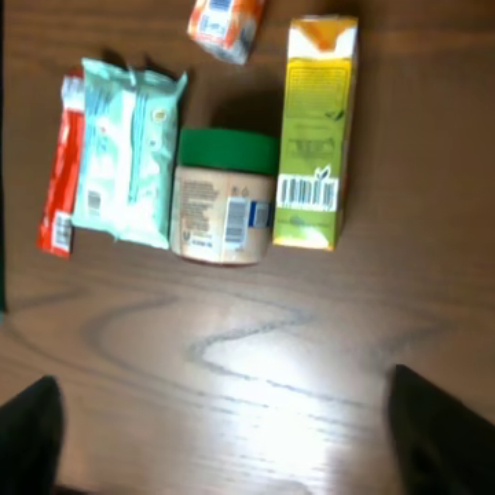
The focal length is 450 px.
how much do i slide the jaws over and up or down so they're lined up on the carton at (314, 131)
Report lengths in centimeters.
5.5 right, 2.5 up
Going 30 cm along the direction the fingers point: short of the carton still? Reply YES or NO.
NO.
